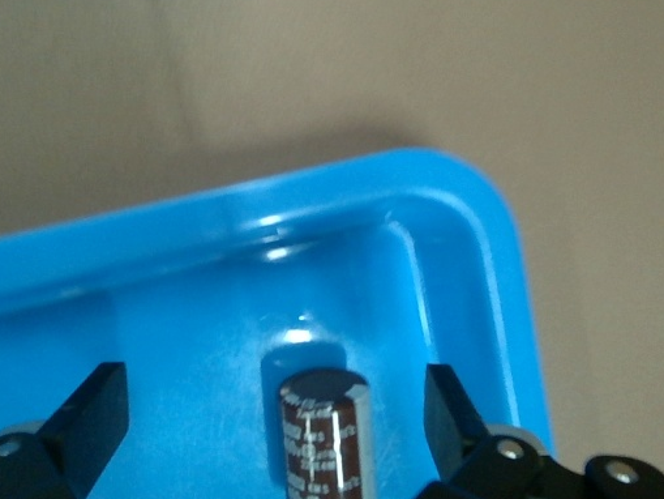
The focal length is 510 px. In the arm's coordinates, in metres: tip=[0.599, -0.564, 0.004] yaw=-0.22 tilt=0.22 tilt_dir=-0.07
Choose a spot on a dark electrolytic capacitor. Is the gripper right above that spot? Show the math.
Dark electrolytic capacitor: pixel (325, 436)
Where the gripper would land: (276, 391)
Offset right in the image: about 0.012 m
Offset up in the image: about -0.007 m
Image right, in the arm's axes = (cos(yaw), sin(yaw)) = (cos(-0.22), sin(-0.22)) = (0.976, -0.218)
Image up, in the arm's axes = (-sin(yaw), cos(yaw)) = (0.218, 0.976)
Move = offset right * image right + offset up * image up = 0.012 * (0.976, -0.218) + (-0.007) * (0.218, 0.976) = (0.010, -0.009) m
Goal = tip + move = (0.599, -0.564) + (0.010, -0.009) = (0.609, -0.573) m
Distance to move = sqrt(0.010^2 + (-0.009)^2) = 0.013 m
Lined up (within 0.02 m)? 0.013 < 0.02, so yes
